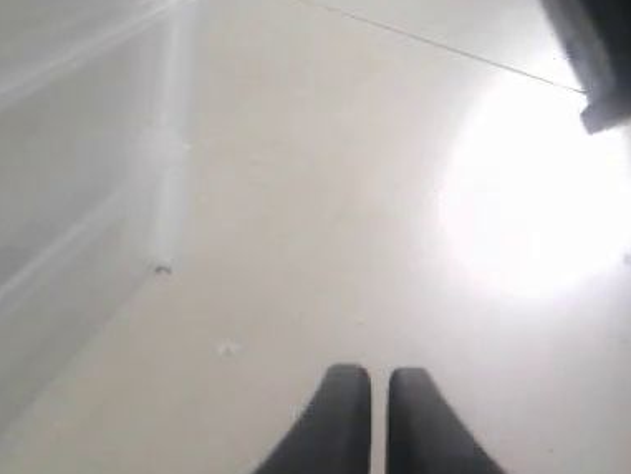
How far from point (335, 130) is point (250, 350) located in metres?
0.226

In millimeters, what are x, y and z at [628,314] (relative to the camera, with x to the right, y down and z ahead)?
(165, 41, 417)

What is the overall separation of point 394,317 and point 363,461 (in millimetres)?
293

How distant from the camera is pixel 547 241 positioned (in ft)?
1.517

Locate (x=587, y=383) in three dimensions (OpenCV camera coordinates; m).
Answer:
(0.124, 0.067, 0.363)

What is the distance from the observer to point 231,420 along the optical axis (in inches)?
12.17

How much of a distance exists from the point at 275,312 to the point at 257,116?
0.198 m

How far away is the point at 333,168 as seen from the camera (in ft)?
1.603

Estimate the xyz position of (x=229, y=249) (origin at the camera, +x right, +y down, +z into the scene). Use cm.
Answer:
(-4.2, 0.6, 40.1)

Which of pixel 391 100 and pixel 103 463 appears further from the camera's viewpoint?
pixel 391 100

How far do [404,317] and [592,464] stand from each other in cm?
10.5

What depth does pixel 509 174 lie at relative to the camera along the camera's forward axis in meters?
0.527

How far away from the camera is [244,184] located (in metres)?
0.454

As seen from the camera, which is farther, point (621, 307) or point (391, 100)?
point (391, 100)

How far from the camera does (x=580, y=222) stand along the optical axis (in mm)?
489

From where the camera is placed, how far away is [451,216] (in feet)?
1.531

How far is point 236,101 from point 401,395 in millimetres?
455

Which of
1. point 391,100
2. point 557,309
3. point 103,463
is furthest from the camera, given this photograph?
point 391,100

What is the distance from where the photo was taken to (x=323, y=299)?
14.95 inches

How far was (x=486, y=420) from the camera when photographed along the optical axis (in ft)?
1.085

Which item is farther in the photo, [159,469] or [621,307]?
[621,307]

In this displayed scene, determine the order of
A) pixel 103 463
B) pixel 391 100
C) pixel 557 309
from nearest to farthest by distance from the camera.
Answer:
pixel 103 463, pixel 557 309, pixel 391 100

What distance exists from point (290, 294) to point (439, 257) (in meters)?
0.091
